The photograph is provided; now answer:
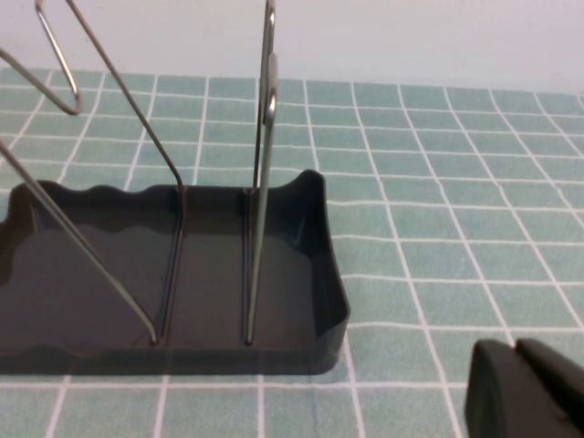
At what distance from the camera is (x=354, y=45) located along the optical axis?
0.61m

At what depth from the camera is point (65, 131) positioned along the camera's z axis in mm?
486

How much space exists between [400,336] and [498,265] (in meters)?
0.11

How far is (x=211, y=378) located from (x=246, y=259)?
0.335 ft

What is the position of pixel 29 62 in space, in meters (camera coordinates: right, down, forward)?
(-0.265, -0.172, 0.570)

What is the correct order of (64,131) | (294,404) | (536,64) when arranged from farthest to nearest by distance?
(536,64) → (64,131) → (294,404)

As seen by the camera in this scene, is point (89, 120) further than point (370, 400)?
Yes

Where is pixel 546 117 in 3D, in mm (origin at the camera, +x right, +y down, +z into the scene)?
(282, -125, 615)

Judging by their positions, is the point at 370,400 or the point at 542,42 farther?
the point at 542,42

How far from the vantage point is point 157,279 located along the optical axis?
0.36 meters

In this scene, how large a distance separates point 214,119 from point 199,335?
10.47 inches

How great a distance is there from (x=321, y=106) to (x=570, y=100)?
1.000 feet

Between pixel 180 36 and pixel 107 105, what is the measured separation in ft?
0.36

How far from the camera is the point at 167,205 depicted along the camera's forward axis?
413 millimetres

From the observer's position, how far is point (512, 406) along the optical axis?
0.09 metres

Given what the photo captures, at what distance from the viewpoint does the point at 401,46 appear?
624 mm

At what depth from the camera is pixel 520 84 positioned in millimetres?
684

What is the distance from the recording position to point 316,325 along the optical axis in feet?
1.14

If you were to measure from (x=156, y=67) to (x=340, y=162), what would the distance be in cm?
23.9

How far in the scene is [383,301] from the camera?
0.36 metres

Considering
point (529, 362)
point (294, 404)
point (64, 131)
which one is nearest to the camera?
point (529, 362)

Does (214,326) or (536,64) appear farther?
(536,64)

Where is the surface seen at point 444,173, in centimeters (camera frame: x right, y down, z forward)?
(13.9, -5.2, 49.9)
